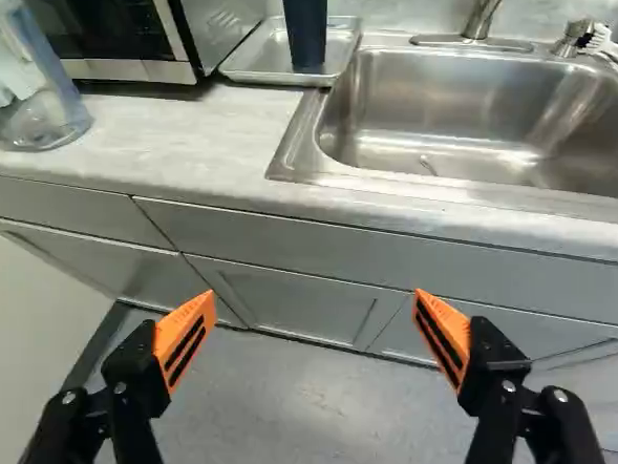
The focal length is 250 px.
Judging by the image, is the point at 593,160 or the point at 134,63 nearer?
the point at 134,63

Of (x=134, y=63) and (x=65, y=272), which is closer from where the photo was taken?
(x=134, y=63)

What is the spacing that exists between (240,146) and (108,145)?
21.1 centimetres

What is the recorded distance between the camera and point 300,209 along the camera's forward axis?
31.2 centimetres

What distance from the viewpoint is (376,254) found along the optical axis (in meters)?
0.355

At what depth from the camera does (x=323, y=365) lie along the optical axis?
987mm

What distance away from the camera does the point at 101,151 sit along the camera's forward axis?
0.382m

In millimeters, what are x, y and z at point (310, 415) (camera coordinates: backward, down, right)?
(-895, 673, 2)

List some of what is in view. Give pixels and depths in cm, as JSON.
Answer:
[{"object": "steel sink", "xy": [449, 110], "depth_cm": 61.8}, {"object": "shallow metal tray", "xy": [241, 61], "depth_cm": 52.3}, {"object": "dark cup", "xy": [304, 23], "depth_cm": 45.8}]

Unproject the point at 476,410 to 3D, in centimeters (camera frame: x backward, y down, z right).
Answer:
(-10.8, 8.1, 7.6)

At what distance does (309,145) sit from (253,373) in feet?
3.121

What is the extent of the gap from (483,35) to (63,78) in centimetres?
77.4

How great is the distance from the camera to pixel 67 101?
1.269ft

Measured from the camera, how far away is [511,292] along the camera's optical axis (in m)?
0.365

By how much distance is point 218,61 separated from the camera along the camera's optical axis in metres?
0.469

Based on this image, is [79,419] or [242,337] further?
[242,337]

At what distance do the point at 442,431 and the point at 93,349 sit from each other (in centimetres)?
140.6

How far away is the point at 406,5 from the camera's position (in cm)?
59.0
